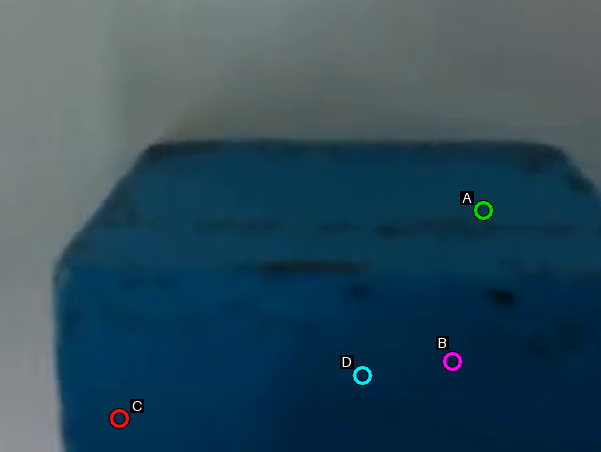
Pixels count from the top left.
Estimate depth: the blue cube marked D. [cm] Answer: 9.0 centimeters.
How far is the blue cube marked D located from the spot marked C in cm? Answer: 2.1 centimeters.
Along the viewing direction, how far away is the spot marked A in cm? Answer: 10.5 centimeters.
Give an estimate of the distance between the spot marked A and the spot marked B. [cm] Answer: 2.1 centimeters.
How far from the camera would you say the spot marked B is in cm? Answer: 8.9 centimeters.
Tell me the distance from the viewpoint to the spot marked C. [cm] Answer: 9.3 centimeters.
